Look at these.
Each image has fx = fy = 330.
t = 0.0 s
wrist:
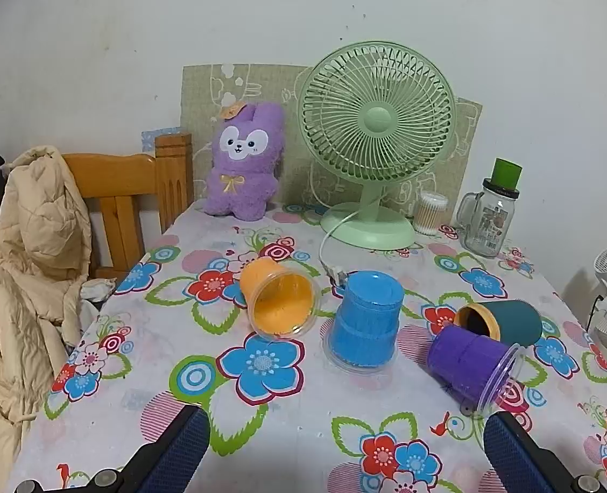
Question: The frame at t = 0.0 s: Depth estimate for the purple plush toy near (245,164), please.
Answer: It's roughly 0.57 metres from the lens.

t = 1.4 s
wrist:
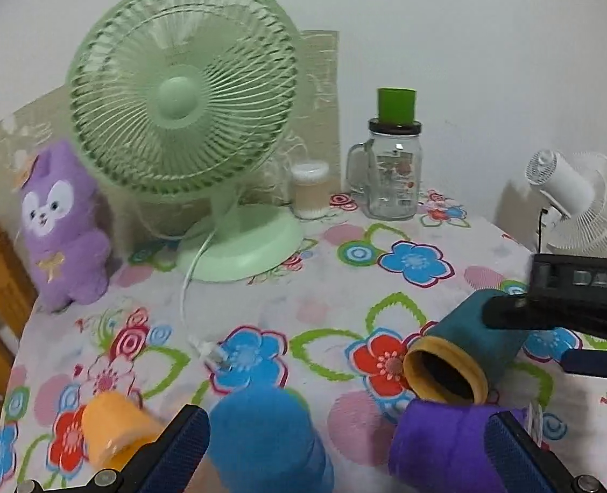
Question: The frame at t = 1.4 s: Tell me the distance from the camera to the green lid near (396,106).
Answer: 0.40 metres, roughly.

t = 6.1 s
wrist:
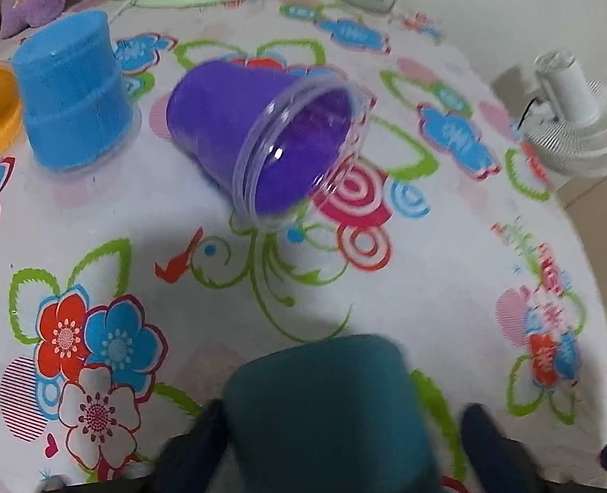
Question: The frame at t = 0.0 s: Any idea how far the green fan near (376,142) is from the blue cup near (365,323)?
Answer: roughly 0.26 metres

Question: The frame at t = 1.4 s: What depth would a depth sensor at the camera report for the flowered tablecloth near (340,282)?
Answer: Approximately 0.35 metres.

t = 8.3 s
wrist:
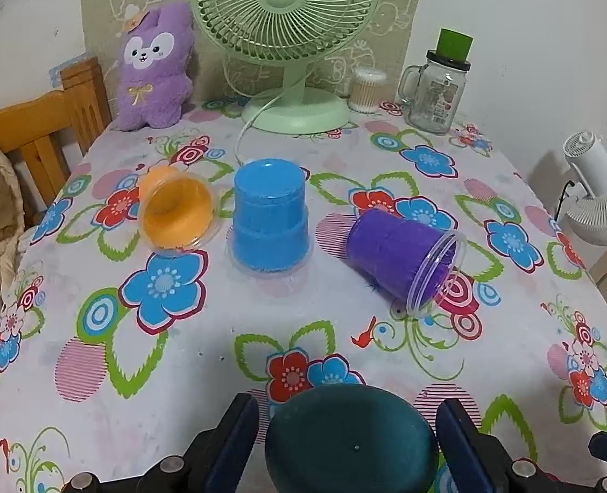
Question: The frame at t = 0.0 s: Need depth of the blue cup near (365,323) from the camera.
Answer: 0.28 metres from the camera.

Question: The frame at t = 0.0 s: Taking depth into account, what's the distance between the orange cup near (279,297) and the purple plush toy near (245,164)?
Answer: They're about 0.29 metres apart.

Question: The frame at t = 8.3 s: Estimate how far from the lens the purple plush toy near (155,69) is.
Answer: I'd say 0.43 metres.

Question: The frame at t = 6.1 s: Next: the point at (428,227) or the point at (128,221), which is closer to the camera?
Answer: The point at (128,221) is closer.

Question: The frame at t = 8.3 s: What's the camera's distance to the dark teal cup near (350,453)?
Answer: 0.09 metres, roughly.

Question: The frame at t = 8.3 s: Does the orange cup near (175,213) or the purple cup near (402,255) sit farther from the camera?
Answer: That's the orange cup.

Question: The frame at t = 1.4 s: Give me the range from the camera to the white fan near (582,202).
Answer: It's 0.53 metres away.

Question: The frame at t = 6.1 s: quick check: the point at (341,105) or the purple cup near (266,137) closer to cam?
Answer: The nearer one is the purple cup near (266,137).

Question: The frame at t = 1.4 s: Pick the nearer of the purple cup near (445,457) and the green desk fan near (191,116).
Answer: It looks like the purple cup is nearer.

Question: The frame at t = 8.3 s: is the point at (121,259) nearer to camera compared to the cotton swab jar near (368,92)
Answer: yes

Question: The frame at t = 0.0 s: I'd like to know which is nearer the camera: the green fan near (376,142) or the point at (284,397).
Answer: The point at (284,397) is closer to the camera.

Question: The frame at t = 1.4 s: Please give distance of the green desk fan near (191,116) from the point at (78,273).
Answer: It comes to 0.26 metres.

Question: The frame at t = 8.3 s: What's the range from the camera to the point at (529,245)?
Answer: Roughly 0.34 metres.

